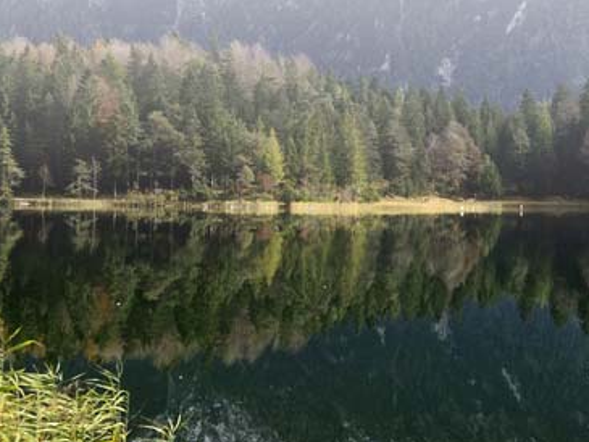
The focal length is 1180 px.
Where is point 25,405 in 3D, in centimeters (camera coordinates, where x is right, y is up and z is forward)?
(-256, -185, 1287)

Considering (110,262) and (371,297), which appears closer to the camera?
(371,297)

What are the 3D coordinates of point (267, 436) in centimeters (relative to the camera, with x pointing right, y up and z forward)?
(-25, -312, 1776)

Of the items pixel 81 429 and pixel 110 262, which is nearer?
pixel 81 429

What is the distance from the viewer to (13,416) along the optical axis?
1177 cm

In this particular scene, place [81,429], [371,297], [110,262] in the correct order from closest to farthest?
[81,429]
[371,297]
[110,262]

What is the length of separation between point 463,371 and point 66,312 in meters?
10.1

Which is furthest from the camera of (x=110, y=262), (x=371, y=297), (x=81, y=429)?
(x=110, y=262)

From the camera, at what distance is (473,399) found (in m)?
20.9

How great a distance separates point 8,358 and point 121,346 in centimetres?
662

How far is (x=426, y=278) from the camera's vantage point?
42382 millimetres

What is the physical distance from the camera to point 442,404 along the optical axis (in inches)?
813

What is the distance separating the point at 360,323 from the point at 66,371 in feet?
35.4

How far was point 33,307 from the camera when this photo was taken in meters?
29.7

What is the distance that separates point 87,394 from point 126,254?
119ft

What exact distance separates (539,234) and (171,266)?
122 ft

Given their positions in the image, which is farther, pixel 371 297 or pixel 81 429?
pixel 371 297

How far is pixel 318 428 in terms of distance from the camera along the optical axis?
18380 millimetres

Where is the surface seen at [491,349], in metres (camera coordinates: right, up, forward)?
(4.56, -2.90, 26.43)

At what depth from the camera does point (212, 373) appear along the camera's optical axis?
73.2ft

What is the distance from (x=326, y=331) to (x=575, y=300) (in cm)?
1049

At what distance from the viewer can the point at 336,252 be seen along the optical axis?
181ft

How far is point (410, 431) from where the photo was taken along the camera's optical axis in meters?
18.7
